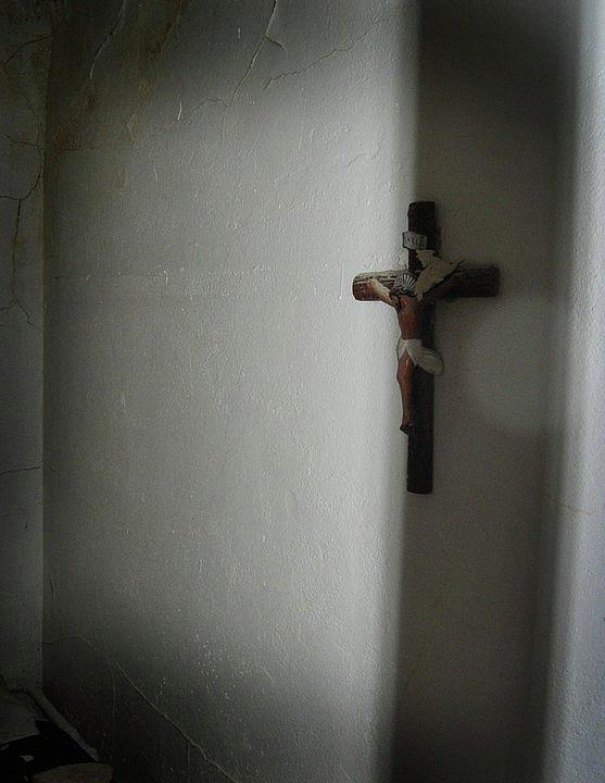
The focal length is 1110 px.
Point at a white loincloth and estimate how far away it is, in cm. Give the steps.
Pixel: (420, 356)
Opposite edges: (398, 340), (442, 370)
Size in pixels = √((442 - 398)² + (370 - 340)²) = 53 px
Physical size ≈ 7.3 cm
Distance = focal length × physical size / size in pixels = 1110 × 7.3 / 53 = 152.9 cm
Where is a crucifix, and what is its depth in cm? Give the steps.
Pixel: (420, 327)
Opposite edges: (416, 493), (427, 201)
Size in pixels = √((427 - 416)² + (493 - 201)²) = 292 px
Physical size ≈ 40.0 cm
Distance = focal length × physical size / size in pixels = 1110 × 40.0 / 292 = 152.1 cm
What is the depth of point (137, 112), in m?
2.180
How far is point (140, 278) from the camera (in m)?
2.177
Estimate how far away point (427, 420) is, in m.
1.538
